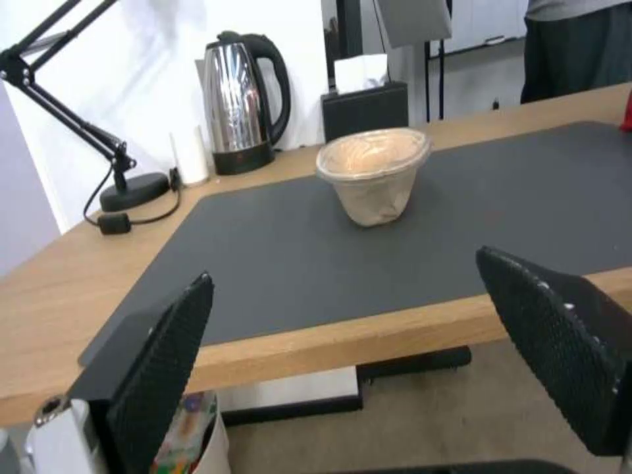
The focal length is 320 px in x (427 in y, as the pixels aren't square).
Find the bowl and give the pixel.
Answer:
[373, 172]

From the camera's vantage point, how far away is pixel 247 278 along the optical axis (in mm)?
359

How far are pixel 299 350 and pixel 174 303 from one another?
0.168 m

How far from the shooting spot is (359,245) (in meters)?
0.376

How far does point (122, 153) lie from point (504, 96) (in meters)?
3.037

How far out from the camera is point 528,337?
0.299 feet

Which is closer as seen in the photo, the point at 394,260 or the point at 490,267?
the point at 490,267

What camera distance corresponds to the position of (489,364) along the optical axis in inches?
56.05

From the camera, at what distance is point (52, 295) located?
41.5cm

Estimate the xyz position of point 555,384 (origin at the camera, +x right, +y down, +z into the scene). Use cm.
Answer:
(6.2, 2.8, 8.2)

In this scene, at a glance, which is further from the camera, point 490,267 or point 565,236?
point 565,236

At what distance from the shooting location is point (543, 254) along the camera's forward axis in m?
0.296

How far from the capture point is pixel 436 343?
253 mm

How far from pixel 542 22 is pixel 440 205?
1.095 metres

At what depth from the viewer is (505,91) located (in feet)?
9.051

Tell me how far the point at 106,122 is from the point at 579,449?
1682mm

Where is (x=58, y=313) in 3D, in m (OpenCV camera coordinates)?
(-0.307, 0.066, 0.376)

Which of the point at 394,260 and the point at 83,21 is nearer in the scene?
the point at 394,260
